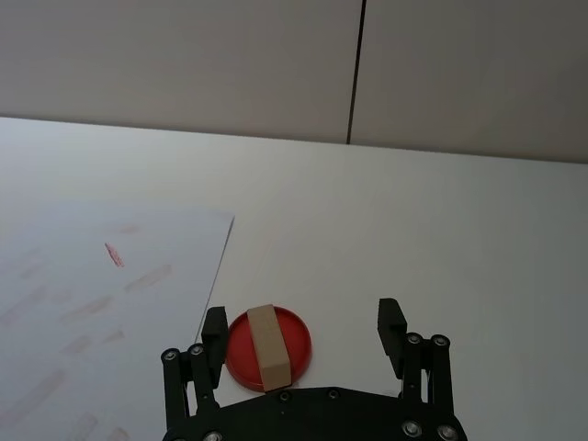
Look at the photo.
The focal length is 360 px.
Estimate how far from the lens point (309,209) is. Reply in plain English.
From where the picture was taken, point (309,209) is about 39.4 centimeters away.

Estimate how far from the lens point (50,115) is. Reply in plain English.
From where the picture was taken, point (50,115) is about 53.8 centimeters away.

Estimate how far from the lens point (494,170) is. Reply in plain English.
From where the picture was taken, point (494,170) is about 44.2 centimeters away.

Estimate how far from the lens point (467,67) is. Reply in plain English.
From where the picture was taken, point (467,67) is about 39.8 centimeters away.

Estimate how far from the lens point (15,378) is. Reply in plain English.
From where the picture was taken, point (15,378) is about 25.6 centimeters away.

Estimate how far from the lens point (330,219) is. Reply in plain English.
From where the picture was taken, point (330,219) is about 38.3 centimeters away.

